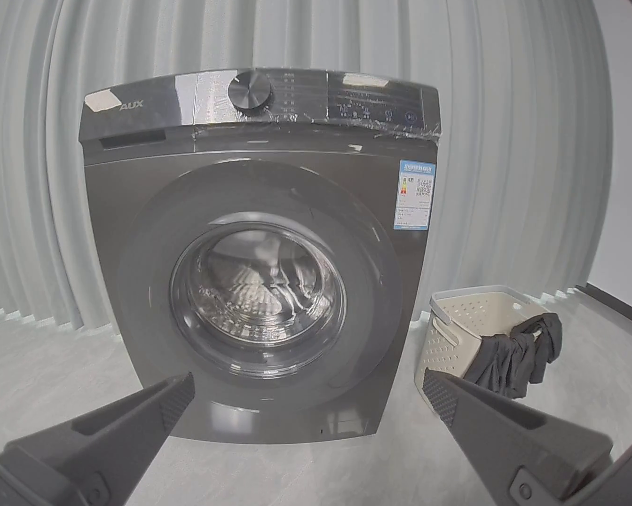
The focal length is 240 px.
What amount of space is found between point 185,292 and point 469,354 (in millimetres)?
656

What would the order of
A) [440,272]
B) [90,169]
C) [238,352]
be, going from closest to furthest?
[90,169] → [238,352] → [440,272]

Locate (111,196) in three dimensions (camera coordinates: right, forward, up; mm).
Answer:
(-329, 313, 92)

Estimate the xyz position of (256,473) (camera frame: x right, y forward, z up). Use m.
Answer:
(-0.143, 0.472, -0.558)

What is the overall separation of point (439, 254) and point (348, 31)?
1.01 metres

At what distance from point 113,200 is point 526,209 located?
159.9cm

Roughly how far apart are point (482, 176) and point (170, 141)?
1249 millimetres

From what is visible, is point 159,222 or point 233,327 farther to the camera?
point 233,327

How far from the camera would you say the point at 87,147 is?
0.28 m

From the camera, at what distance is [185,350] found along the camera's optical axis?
0.39 metres

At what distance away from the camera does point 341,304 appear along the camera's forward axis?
40.7cm

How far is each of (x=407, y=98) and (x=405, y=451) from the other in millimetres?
821

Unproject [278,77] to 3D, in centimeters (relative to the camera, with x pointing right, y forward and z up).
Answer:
(-5.1, 29.7, 24.7)

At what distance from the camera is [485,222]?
105.7cm

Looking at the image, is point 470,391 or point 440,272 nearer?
point 470,391

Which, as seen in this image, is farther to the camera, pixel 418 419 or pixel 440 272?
pixel 440 272

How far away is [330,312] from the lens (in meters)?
0.42

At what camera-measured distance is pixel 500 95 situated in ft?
2.82

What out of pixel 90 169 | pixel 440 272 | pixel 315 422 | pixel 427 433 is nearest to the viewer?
pixel 90 169

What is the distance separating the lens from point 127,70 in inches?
23.60

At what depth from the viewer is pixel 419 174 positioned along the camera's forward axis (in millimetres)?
365

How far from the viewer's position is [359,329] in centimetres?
40.5

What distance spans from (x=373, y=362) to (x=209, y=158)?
1.418 ft
